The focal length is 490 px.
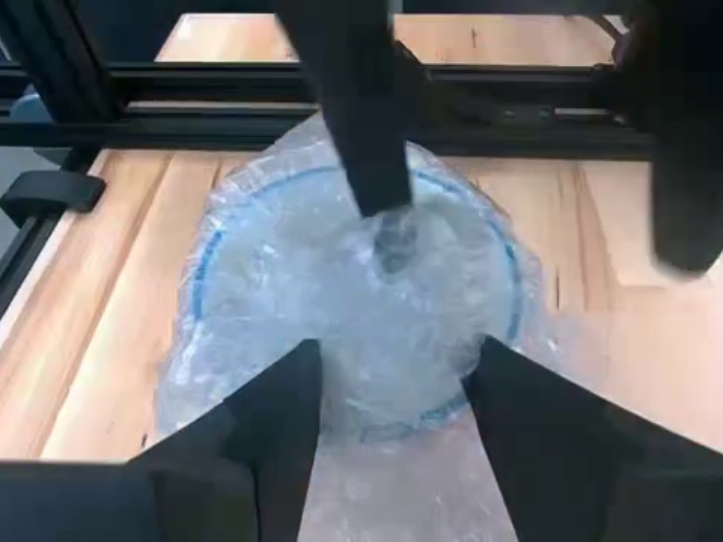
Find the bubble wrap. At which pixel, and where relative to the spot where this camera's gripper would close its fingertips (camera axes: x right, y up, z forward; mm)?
[353, 325], offset (-10, 7, -3)

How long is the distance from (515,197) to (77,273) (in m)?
0.248

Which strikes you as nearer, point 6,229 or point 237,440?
point 237,440

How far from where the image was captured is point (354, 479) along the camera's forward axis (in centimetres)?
19.4

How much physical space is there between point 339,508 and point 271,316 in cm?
11.5

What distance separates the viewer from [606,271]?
254 mm

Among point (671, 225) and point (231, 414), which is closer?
point (231, 414)

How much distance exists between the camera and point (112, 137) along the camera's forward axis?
12.39 inches

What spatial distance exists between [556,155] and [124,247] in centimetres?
26.1

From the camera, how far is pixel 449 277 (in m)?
0.108

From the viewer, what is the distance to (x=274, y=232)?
4.47 inches

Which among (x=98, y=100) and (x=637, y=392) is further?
(x=98, y=100)

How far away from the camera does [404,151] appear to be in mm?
80

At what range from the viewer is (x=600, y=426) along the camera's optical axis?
6.7 cm

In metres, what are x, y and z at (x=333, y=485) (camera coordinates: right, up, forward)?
(-0.011, -0.085, 0.193)

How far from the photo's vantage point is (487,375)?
3.74 inches

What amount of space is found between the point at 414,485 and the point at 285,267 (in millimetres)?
125

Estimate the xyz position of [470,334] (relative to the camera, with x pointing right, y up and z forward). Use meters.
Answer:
(0.024, -0.014, 0.106)
